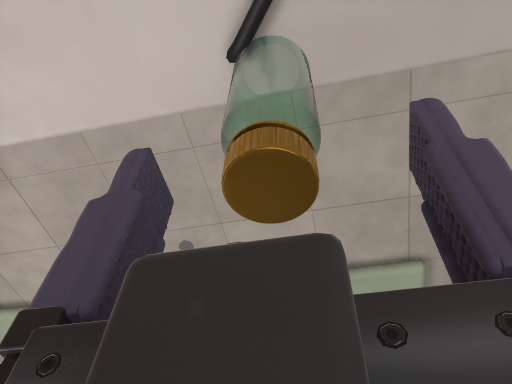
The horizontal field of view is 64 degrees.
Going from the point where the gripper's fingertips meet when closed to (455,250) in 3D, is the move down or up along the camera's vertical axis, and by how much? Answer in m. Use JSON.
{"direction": "down", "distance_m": 0.030}

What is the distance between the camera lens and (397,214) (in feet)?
4.282

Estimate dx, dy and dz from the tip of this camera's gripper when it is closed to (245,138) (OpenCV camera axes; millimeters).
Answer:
(-13, -8, 9)

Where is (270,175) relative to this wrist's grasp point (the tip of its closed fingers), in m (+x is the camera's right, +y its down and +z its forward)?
(-0.003, 0.007, 0.005)

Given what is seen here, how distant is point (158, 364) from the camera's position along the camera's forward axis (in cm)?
4.5

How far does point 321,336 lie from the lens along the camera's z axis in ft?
0.143

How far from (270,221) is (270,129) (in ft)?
0.131

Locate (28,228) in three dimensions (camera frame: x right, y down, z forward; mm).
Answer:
(-776, 125, 1400)

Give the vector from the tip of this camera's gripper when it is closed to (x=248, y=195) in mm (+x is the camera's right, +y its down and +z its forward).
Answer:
(-12, 15, 12)

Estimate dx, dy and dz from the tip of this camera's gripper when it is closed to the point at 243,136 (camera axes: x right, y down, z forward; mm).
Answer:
(-14, -9, 9)

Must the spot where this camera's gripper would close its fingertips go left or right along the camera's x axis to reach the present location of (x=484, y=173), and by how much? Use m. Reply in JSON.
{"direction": "right", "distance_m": 0.049}

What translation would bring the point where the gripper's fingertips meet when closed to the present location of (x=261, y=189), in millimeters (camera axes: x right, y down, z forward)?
(-7, 13, 10)

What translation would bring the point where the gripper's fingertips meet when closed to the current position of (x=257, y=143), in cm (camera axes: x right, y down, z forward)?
(-0.9, -0.5, 0.0)

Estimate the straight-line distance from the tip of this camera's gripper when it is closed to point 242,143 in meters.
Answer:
0.016

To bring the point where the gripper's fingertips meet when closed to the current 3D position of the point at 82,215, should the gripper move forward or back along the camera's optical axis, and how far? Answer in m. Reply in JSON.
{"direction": "back", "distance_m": 0.029}

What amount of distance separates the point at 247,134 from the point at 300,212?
0.130 feet

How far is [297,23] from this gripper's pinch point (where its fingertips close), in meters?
0.122

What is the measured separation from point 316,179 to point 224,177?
1.44 inches

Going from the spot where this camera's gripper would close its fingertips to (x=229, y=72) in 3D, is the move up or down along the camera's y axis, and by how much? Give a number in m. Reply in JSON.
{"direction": "up", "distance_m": 0.063}

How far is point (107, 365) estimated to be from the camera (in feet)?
0.152
